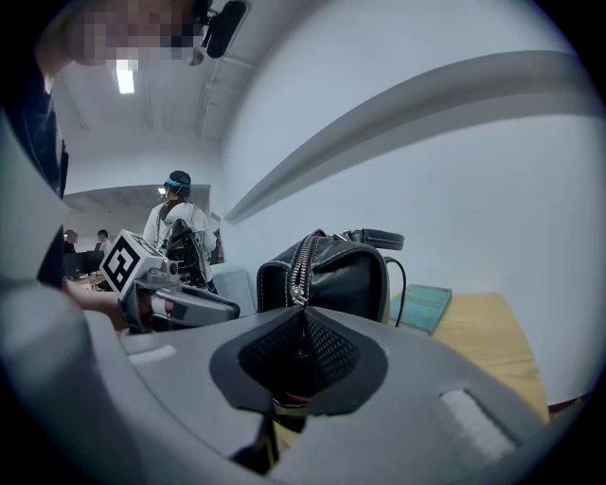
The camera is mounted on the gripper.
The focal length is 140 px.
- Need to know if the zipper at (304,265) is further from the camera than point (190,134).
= no
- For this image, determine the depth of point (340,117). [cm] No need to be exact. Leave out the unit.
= 46
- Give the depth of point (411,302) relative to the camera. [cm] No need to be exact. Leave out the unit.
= 36
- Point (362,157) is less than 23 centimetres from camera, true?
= no
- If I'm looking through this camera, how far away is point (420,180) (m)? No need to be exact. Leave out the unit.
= 0.41
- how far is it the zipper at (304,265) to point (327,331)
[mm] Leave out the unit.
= 55
